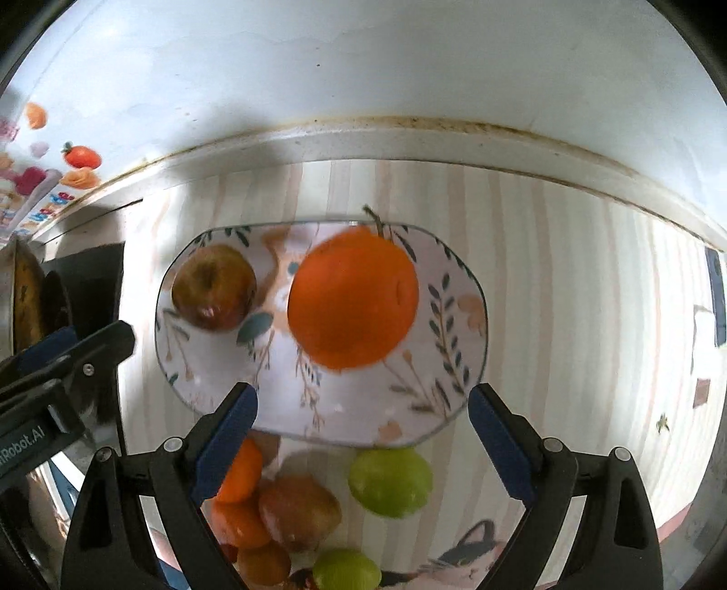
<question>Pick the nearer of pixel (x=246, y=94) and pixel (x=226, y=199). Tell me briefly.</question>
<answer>pixel (x=246, y=94)</answer>
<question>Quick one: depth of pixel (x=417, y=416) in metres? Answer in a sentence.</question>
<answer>Pixel (x=417, y=416) sits about 0.189m away.</answer>
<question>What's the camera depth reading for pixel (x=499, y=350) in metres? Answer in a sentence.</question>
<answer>It's roughly 0.203m from the lens.</answer>
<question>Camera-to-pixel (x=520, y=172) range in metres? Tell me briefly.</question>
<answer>Maybe 0.213m.</answer>
